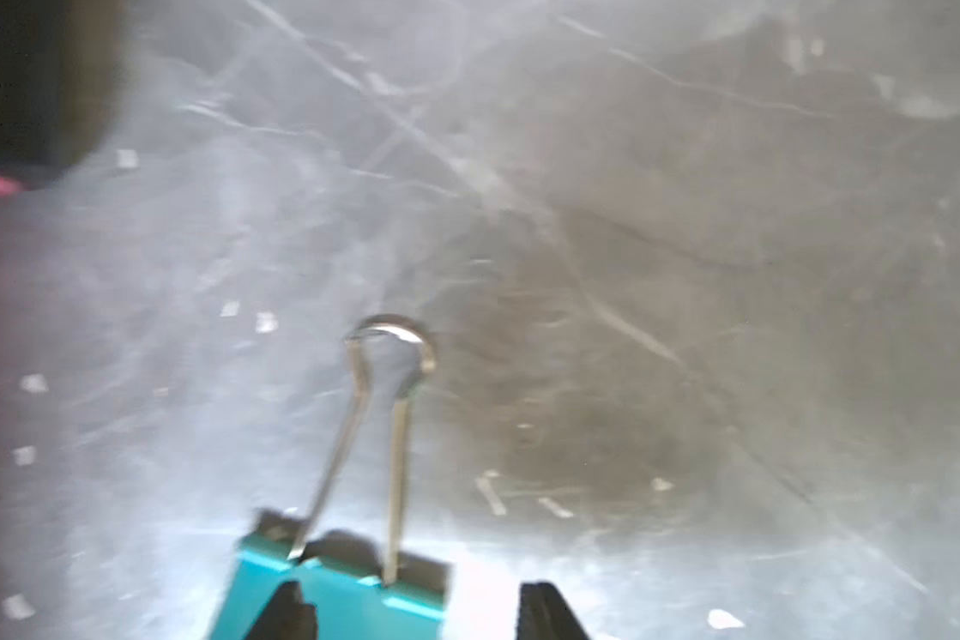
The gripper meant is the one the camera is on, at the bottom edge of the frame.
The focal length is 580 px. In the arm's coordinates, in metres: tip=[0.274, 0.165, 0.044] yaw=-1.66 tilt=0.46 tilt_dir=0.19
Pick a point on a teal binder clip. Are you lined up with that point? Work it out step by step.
Teal binder clip: at (379, 611)
Going straight down, the gripper lands at: (431, 507)
Gap right in the picture ≈ -0.012 m
Gap up in the picture ≈ -0.022 m
Picture right, in the arm's axes = (cos(yaw), sin(yaw)) = (cos(-1.66), sin(-1.66)) = (-0.089, -0.996)
Picture up, in the arm's axes = (-sin(yaw), cos(yaw)) = (0.996, -0.089)
Move = gap right × picture right + gap up × picture up = -0.012 × (-0.089, -0.996) + (-0.022) × (0.996, -0.089) = (-0.021, 0.014) m
Target = tip + move = (0.274, 0.165) + (-0.021, 0.014) = (0.253, 0.179) m
Distance to move = √((-0.021)² + 0.014²) = 0.025 m
Lined up (within 0.02 m)? 0.025 ≥ 0.02, so no
